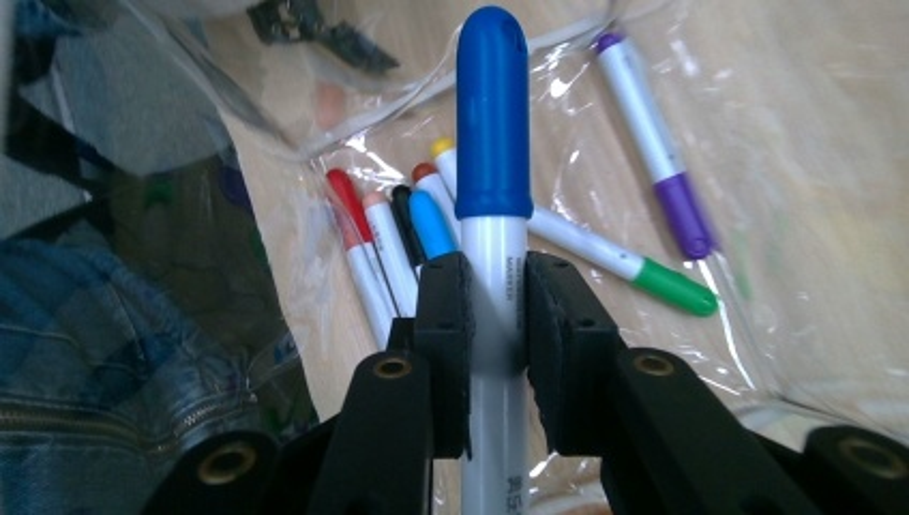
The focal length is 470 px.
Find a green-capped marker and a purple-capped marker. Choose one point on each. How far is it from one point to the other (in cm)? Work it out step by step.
Green-capped marker: at (627, 262), depth ≈ 24.7 cm
Purple-capped marker: at (652, 134), depth ≈ 25.2 cm
Gap across the image ≈ 7.1 cm
Depth gap = 25.2 - 24.7 = 0.5 cm
Distance = √(gap across the image² + depth gap²) = √(7.1² + 0.5²) = 7.1 cm
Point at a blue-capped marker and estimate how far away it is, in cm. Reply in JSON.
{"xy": [494, 119], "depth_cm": 10.6}
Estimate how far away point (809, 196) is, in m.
0.26
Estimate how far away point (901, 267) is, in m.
0.25
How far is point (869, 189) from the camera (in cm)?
25.8
